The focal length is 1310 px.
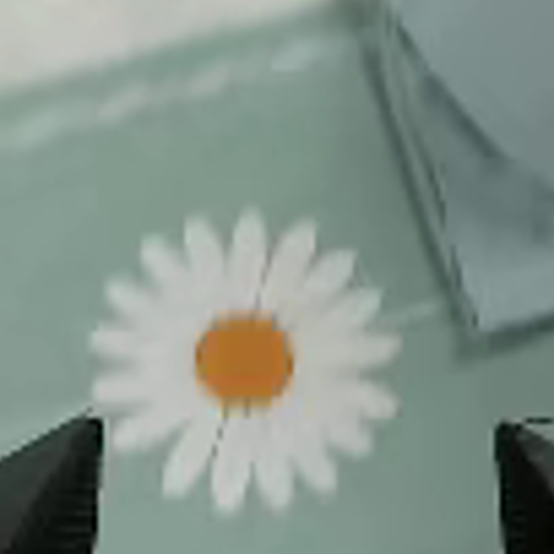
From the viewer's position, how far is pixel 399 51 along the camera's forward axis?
51.1 cm

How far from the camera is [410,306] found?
50.9 centimetres

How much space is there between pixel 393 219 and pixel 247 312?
6.8 centimetres

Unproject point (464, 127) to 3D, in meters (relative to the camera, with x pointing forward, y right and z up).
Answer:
(0.512, 0.074, 0.059)

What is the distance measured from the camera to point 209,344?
1.651ft

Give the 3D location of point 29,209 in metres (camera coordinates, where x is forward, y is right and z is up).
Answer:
(0.499, -0.094, 0.026)

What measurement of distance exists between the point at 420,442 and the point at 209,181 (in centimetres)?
13.1

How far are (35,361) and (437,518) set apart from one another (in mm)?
167

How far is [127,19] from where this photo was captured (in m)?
0.504

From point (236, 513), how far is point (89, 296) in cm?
10.1

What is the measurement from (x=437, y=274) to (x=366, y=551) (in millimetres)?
112

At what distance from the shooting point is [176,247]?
503 millimetres

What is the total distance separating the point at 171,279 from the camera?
19.78 inches

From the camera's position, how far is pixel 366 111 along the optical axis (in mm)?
509

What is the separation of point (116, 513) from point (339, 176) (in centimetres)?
15.5

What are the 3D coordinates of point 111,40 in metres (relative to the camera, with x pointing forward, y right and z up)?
(0.503, -0.064, 0.091)

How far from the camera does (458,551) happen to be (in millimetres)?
511

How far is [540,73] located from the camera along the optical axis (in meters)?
0.515
